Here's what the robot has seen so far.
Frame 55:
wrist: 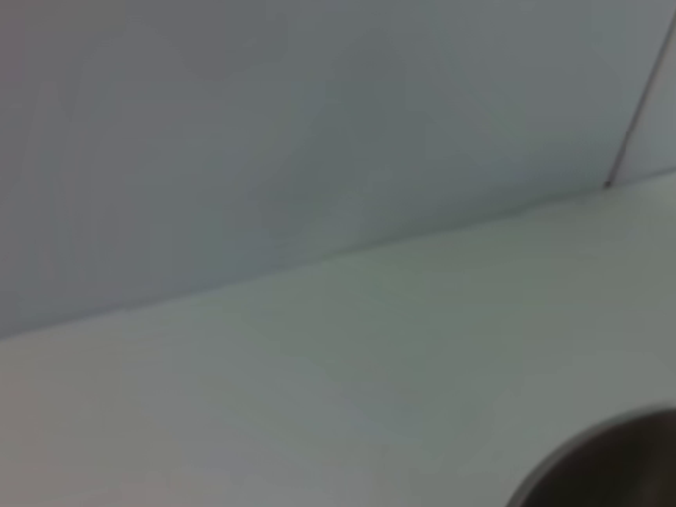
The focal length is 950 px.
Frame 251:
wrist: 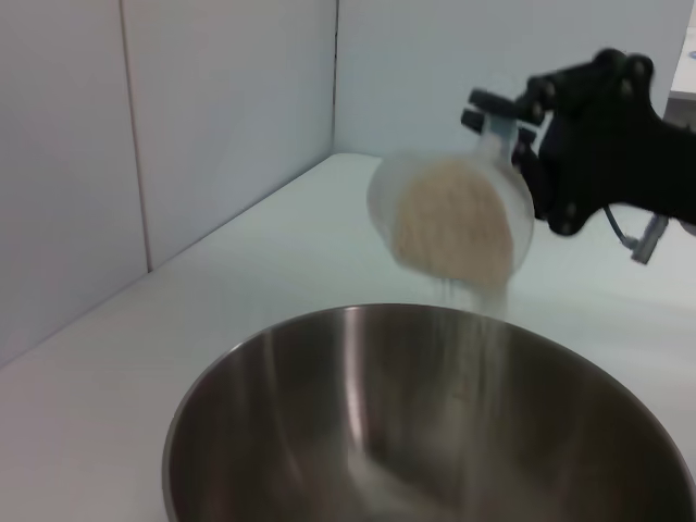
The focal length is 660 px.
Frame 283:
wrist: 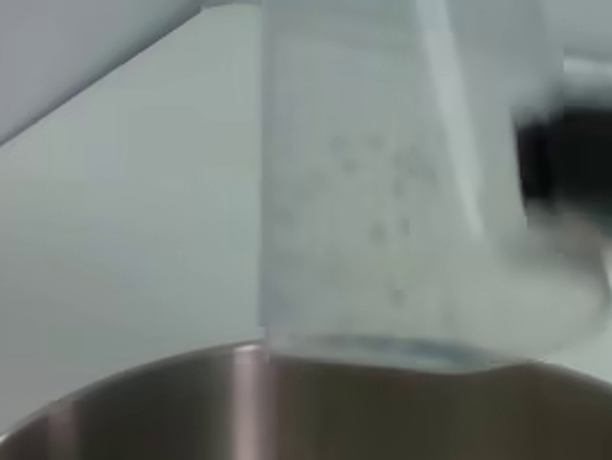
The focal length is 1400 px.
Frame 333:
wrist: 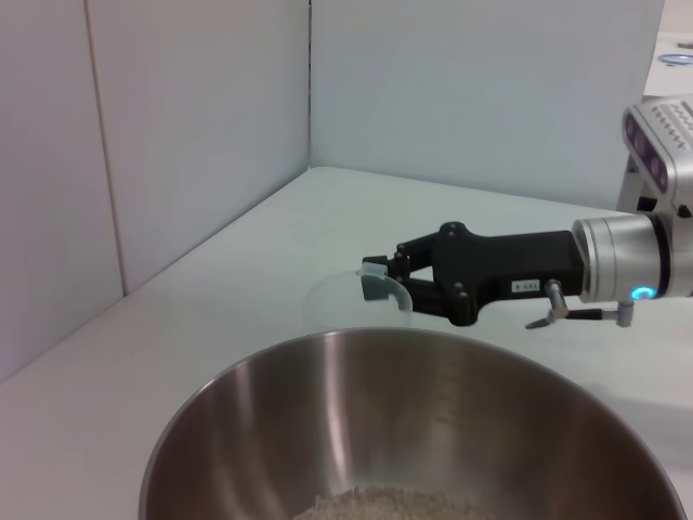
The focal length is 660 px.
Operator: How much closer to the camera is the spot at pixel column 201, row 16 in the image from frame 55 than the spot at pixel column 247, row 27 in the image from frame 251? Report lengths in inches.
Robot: 12 inches
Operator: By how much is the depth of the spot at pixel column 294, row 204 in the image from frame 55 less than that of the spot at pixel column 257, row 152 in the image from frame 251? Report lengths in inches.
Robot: 11 inches
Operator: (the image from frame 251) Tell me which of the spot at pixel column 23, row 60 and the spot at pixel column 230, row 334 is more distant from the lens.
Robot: The spot at pixel column 230, row 334
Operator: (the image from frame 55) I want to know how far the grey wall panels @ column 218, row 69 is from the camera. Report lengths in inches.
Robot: Approx. 14 inches
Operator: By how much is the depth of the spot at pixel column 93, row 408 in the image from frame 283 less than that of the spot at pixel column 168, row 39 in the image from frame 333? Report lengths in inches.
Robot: 8 inches
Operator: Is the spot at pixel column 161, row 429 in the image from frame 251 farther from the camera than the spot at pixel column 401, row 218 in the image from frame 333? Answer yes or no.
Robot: No
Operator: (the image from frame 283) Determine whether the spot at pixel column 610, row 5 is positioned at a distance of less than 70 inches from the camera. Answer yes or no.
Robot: Yes
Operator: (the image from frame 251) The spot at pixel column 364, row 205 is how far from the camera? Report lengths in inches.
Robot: Approx. 29 inches
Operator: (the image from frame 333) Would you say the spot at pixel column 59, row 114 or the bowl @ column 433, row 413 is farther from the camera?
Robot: The spot at pixel column 59, row 114
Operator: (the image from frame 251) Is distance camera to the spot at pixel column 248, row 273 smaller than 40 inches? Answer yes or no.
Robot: Yes
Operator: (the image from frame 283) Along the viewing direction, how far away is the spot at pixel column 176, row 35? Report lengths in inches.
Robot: Approx. 33 inches
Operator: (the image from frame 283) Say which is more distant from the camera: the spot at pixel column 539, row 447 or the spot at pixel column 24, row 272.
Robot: The spot at pixel column 24, row 272
